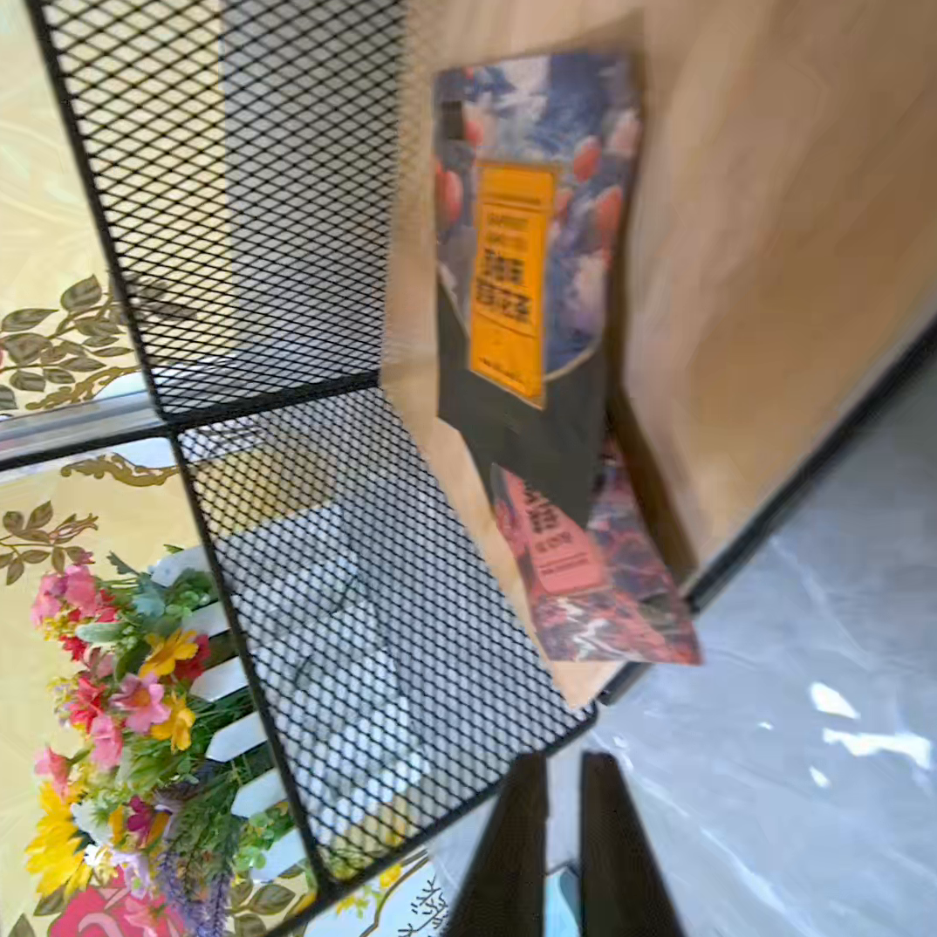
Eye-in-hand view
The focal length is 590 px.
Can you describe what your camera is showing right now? I'm looking into a container with black mesh sides and a wooden base, where patterned packets are lying. Outside it are colourful flowers with a white picket fence, yellow patterned wallpaper and a grey marbled surface. The dark jaws of my gripper reach in from the bottom edge.
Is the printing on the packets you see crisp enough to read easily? No, the printing is blurry and hard to make out.
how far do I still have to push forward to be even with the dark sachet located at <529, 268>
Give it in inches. About 3in.
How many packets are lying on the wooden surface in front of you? There are two packets.
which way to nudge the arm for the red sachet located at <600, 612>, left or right Right.
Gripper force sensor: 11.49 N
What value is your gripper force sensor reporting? 11.49 N
